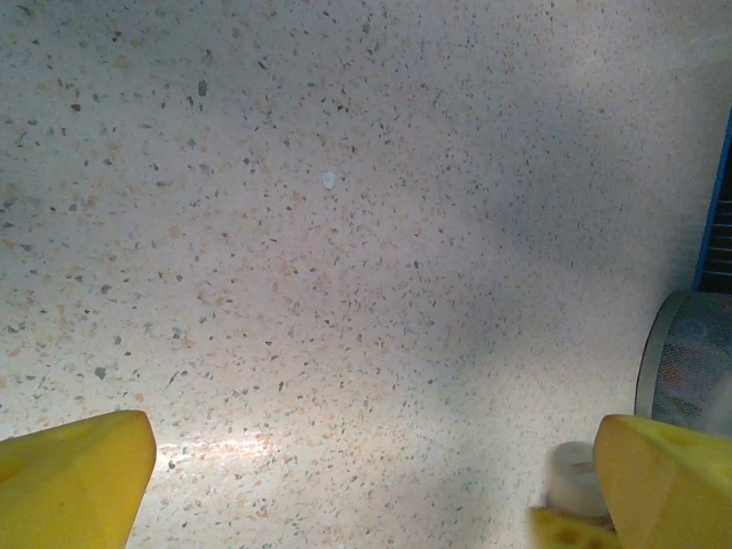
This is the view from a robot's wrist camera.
> From the viewpoint of this shot, is the surface at (x=406, y=358) under 400 mm away?
yes
> Kindly provide the distance between the surface at (x=44, y=255) and the surface at (x=168, y=102). In mm, please.
64 mm
> How far does the camera sit from the surface at (x=104, y=246)? In mm, please.
145 mm
> Work out how far the surface at (x=337, y=472) is from the camera's viewpoint. In mm, please.
227 mm
> Can you tell how far the surface at (x=44, y=255) is from the camera? In mm, please.
135 mm
> Tell me which of the surface at (x=634, y=305) and the surface at (x=168, y=102) sits nearer to the lens.
the surface at (x=168, y=102)
